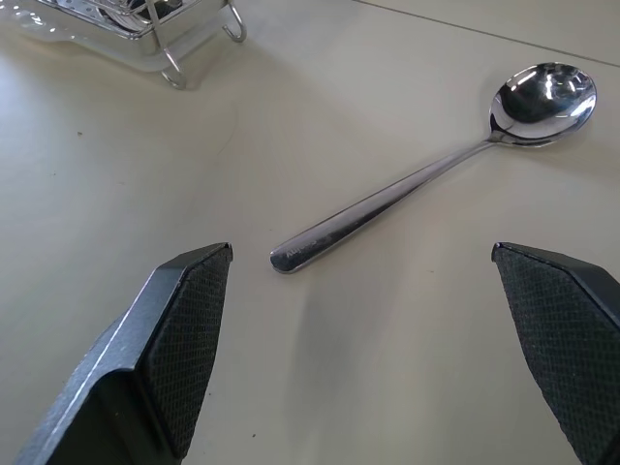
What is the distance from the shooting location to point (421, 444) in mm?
120

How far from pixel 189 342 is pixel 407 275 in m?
0.104

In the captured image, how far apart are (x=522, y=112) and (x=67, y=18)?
0.839 feet

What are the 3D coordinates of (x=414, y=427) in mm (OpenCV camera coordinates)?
(36, 63, 123)

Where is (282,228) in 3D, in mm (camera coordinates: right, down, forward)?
(-10, -2, 166)

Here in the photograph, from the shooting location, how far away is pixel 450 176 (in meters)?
0.181

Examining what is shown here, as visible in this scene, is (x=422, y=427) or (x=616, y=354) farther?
(x=422, y=427)

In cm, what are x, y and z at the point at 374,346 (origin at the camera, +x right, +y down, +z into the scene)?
(2.5, 4.1, 13.9)

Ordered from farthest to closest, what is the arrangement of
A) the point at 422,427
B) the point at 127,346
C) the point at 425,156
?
the point at 425,156, the point at 422,427, the point at 127,346

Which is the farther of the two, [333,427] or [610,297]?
[333,427]

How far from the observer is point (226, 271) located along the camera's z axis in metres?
0.100

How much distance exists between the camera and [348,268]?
0.511 feet

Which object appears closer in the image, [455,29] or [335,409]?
[335,409]

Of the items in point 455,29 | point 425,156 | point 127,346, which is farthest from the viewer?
point 455,29

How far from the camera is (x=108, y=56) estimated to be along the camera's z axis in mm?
231

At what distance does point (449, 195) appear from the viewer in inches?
6.91

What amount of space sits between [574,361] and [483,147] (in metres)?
0.144

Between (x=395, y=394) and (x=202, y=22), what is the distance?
0.698ft

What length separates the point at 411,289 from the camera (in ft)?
0.494

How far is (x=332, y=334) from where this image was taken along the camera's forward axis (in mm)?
141

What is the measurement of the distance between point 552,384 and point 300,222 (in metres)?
0.111

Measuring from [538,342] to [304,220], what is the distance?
0.104m

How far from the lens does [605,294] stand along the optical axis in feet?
0.224
